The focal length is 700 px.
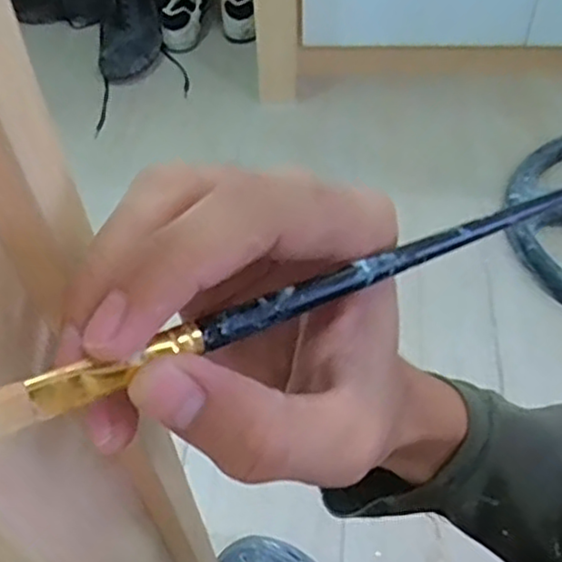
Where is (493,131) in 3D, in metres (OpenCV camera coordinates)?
(0.350, -0.246, 1.180)

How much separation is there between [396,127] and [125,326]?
3.616ft

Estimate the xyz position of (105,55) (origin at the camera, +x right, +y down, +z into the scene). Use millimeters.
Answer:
(-317, -406, 1258)

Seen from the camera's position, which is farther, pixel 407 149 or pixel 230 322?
pixel 407 149

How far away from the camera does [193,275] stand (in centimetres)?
13.6

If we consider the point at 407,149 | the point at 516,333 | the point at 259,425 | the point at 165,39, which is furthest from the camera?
the point at 165,39

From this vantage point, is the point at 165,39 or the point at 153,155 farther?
the point at 165,39

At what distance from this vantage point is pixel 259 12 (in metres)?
1.151

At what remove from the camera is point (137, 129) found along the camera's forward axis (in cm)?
124.3

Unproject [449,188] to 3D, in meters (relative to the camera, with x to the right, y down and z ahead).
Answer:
(0.269, -0.147, 1.137)

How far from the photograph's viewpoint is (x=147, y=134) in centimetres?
123.7

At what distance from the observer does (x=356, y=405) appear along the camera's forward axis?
0.546ft

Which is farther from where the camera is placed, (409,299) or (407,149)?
(407,149)

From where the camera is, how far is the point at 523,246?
100.7cm

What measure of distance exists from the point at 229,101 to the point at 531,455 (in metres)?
1.123

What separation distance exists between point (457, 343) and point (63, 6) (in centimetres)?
103.4

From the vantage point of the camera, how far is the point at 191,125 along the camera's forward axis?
4.141 ft

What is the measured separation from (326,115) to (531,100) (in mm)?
341

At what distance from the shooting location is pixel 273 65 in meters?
1.228

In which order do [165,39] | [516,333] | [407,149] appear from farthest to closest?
[165,39] > [407,149] > [516,333]

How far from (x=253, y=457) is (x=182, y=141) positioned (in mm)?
1136

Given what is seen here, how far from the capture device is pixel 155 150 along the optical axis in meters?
1.209

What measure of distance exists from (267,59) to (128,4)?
304mm
